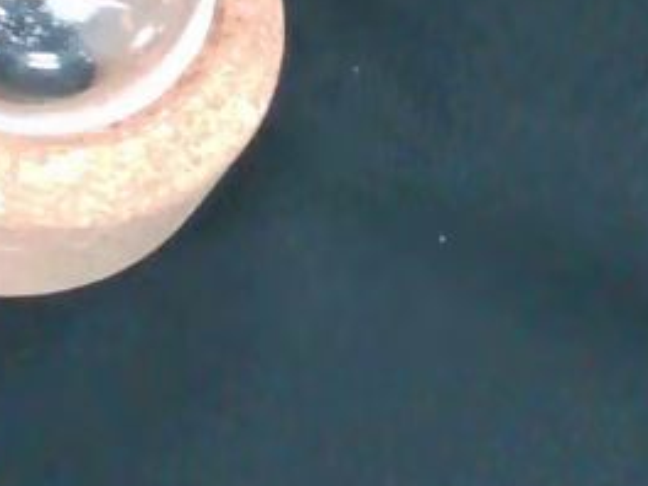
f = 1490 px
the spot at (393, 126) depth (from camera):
0.269 metres
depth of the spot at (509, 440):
0.256 metres
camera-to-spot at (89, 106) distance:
0.210 metres
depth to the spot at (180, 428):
0.234 metres
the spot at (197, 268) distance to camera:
0.245 metres
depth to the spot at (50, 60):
0.204 metres
